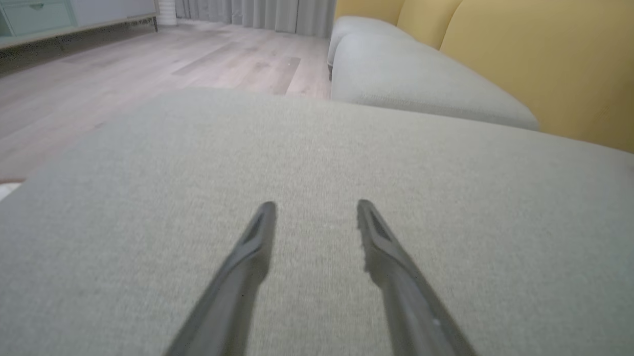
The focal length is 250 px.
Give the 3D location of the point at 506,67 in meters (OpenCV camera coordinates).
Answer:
(0.705, -0.411, 0.916)

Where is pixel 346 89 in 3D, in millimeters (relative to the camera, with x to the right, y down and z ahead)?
(88, -268, 762)

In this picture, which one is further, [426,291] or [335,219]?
[335,219]

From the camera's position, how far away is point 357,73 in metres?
0.782

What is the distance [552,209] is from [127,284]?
0.394 metres

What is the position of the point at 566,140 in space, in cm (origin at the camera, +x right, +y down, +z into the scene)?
(46.3, -7.1, 44.7)

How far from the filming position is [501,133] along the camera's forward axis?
411 mm

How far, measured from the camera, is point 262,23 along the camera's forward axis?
134.79 inches

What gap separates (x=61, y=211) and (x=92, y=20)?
2406 millimetres

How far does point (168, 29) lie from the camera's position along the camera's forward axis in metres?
2.665

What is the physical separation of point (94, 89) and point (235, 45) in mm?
1439

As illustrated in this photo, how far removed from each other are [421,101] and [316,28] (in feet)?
11.001

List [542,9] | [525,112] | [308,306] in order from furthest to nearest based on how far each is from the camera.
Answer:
[542,9] > [525,112] > [308,306]

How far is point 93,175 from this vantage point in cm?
23.5

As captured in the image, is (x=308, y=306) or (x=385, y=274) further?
(x=308, y=306)

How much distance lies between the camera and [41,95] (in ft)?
3.759

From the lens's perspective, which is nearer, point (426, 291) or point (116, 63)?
point (426, 291)

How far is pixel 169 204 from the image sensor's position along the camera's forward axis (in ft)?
0.693

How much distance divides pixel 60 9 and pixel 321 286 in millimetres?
2399

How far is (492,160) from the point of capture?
0.324 meters

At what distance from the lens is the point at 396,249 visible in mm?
79

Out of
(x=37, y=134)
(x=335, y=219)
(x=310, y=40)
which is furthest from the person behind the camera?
(x=310, y=40)

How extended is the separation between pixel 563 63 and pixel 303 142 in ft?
2.849
